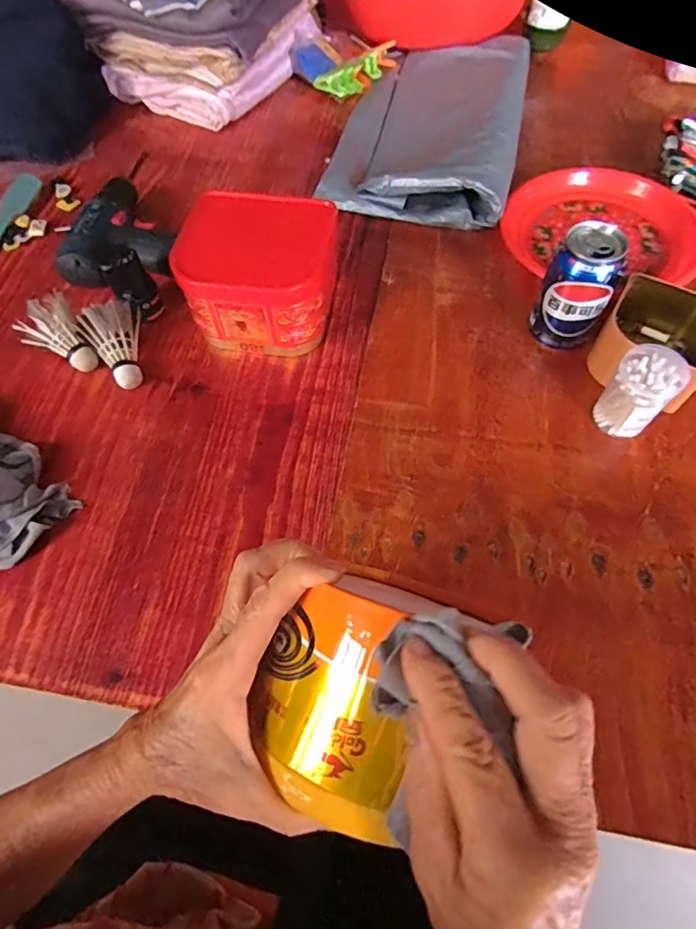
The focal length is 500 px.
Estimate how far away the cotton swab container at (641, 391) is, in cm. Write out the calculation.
Endpoints: (676, 351), (599, 429)
Actual span ≈ 10.0 cm
Span in pixels = √((676 - 599)² + (429 - 351)²) = 110 px
Distance from the camera = focal length × actual span / span in pixels = 500 × 10.0 / 110 = 45.5 cm
